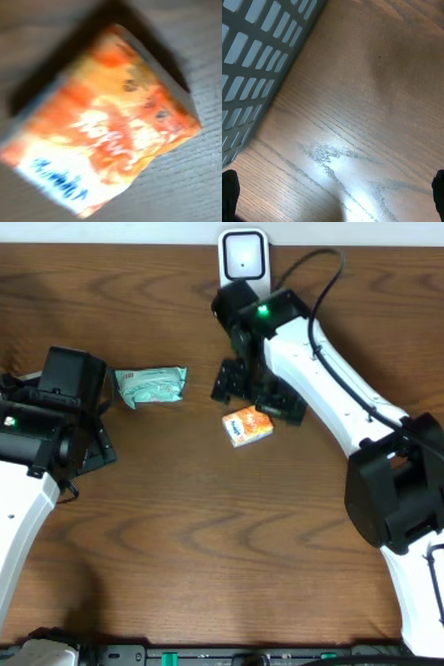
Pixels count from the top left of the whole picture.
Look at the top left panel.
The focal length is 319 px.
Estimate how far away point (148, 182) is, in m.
0.18
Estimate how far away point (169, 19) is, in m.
0.13
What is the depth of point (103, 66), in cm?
11.4
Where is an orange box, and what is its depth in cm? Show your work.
Location: (101, 121)
Edge pixels: (53, 84), (140, 171)
Span in the image = √((140 − 53)² + (171 − 84)²) = 123 px
Real span ≈ 5.0 cm
Distance = focal length × real span ÷ span in the image = 319 × 5.0 ÷ 123 = 13.0 cm
